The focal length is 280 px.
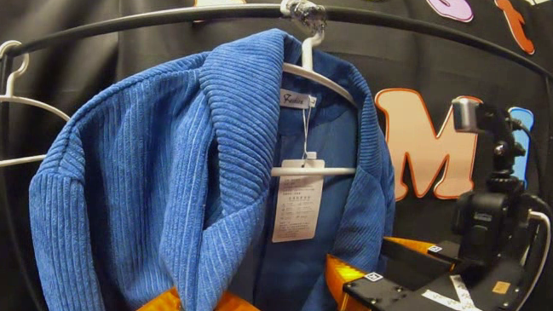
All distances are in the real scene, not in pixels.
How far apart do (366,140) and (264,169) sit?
160 mm

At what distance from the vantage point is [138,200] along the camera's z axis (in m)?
0.124

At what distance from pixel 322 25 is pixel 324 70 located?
0.164 feet

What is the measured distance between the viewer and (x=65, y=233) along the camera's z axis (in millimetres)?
87

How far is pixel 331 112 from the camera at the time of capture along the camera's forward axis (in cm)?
27.1

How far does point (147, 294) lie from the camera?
11.9 cm

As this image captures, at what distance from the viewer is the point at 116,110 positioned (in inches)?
4.63

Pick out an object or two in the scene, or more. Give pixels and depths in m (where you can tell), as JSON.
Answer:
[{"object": "black rail", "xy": [164, 15], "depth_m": 0.211}, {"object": "blue corduroy jacket", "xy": [164, 181]}, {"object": "white hanger", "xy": [327, 83]}]

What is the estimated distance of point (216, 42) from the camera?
620 millimetres

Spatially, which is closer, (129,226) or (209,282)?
(209,282)

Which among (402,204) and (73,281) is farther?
(402,204)

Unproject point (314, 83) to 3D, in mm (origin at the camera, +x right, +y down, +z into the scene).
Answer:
(37, -72, 238)

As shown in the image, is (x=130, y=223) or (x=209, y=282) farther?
(x=130, y=223)

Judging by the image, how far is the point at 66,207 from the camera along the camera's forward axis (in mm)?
90

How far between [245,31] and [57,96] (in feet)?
1.597

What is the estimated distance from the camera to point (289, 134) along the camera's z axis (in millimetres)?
246

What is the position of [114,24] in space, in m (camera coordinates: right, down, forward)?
(-0.149, -0.153, 0.207)

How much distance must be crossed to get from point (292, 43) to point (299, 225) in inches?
7.25
